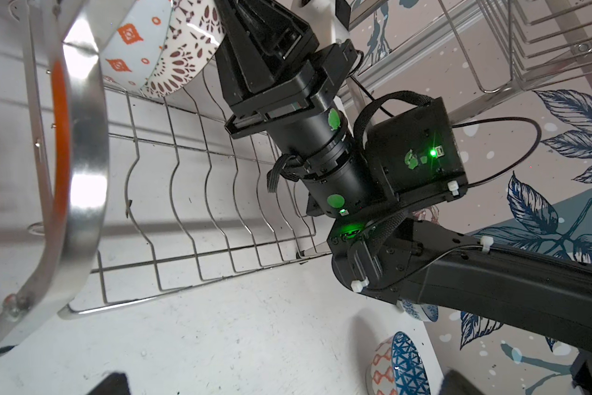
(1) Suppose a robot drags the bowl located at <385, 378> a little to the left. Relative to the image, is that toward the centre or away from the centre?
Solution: toward the centre
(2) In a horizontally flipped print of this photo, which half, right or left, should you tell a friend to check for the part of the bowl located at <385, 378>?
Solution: left
